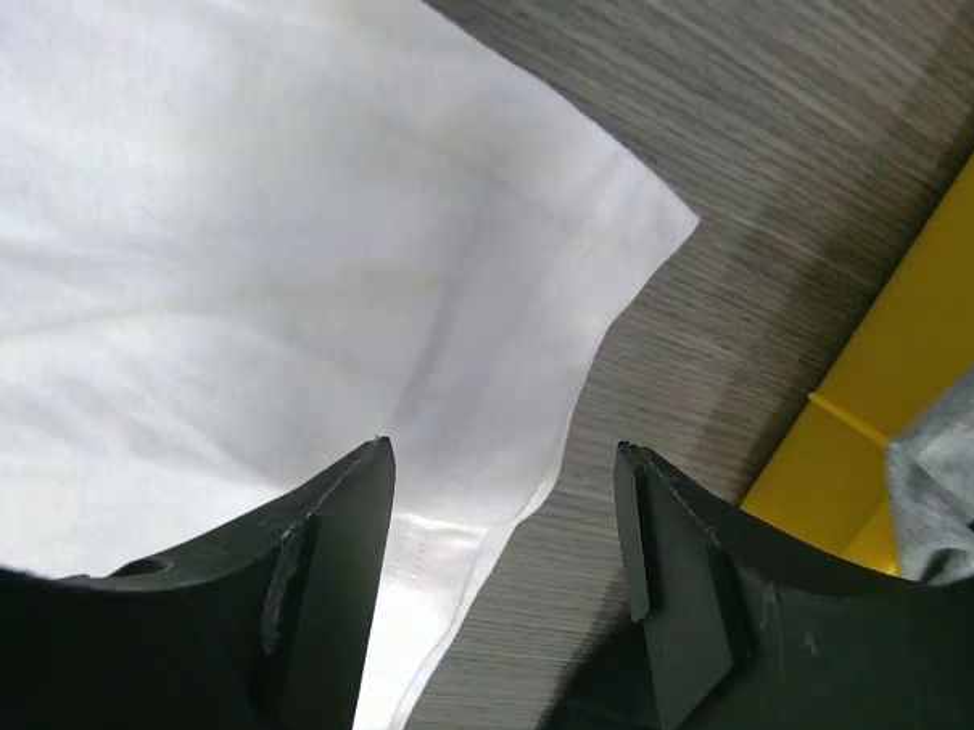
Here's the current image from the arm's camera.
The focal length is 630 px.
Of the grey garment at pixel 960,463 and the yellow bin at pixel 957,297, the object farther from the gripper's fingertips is the yellow bin.
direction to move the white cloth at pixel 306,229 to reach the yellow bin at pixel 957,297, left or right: right
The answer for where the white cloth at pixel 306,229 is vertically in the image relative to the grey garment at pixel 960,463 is up.
